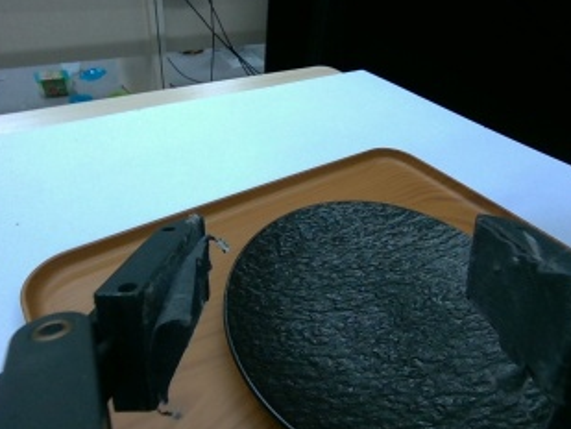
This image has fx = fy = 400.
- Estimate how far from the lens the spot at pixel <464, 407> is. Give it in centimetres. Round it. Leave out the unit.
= 21
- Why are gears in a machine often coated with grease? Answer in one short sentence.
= Grease reduces friction and wear between the moving teeth.
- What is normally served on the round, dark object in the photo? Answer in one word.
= Food
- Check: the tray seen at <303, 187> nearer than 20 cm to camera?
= No
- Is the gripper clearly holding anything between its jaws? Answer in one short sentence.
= No, its jaws are open and it isn't clearly gripping anything.
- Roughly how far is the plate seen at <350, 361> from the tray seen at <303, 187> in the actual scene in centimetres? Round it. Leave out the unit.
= 20
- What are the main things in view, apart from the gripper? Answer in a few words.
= Black textured plate, brown tray, white-topped table, cables
